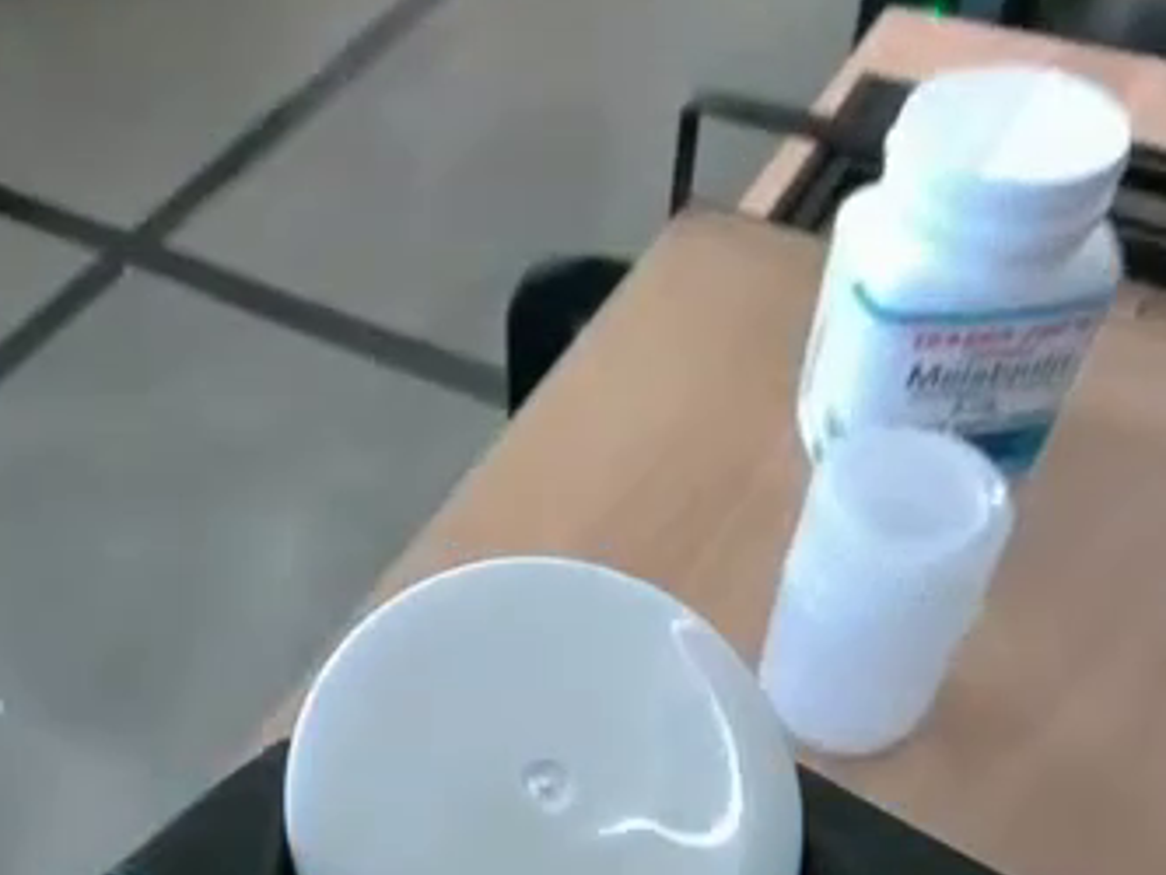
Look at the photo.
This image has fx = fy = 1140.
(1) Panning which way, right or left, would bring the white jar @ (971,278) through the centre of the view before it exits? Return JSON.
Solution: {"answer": "right"}
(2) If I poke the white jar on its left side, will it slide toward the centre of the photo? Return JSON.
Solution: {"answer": "no"}
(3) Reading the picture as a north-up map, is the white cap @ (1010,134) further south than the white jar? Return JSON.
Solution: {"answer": "no"}
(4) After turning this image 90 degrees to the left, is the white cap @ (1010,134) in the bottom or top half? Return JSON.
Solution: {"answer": "top"}
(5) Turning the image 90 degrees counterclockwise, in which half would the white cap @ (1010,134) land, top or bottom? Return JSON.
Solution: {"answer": "top"}
